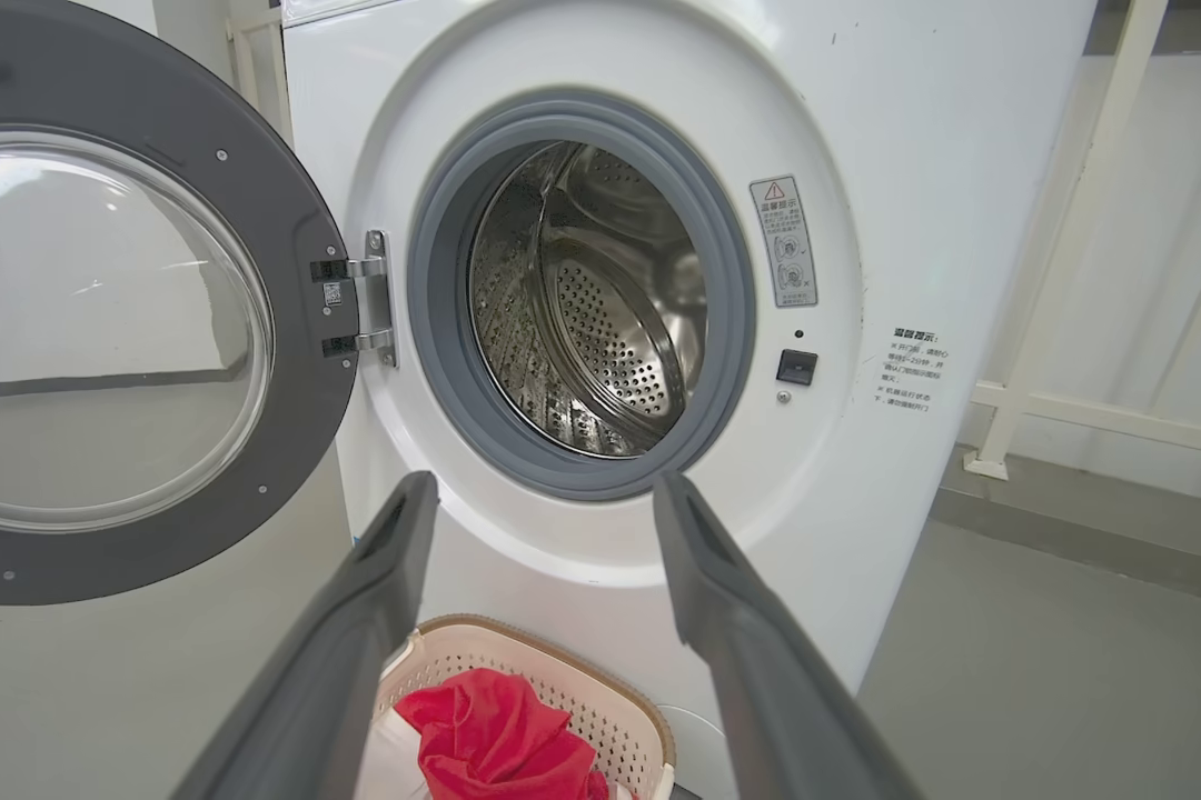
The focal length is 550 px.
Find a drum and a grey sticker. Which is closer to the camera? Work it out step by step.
Drum: at (595, 310), depth ≈ 86.0 cm
Grey sticker: at (782, 241), depth ≈ 34.9 cm
Comparison: 34.9 < 86.0
Closer: grey sticker
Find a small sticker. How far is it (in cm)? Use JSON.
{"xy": [333, 293], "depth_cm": 53.2}
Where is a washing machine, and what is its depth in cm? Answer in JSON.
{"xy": [884, 133], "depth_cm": 28.7}
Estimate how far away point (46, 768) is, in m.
0.590
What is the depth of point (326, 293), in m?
0.529
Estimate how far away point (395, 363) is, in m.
0.603
